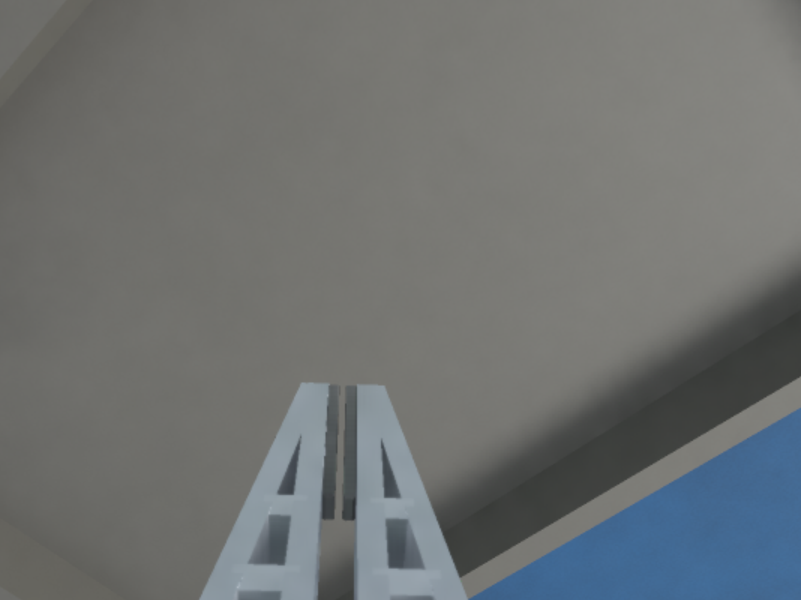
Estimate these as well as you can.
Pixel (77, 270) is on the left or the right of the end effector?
Pixel (77, 270)? left.
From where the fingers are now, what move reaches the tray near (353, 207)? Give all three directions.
I'd say 0.1 centimetres right, 1.3 centimetres up and 5.0 centimetres forward.
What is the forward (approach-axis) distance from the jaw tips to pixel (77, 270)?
4.9 centimetres forward.
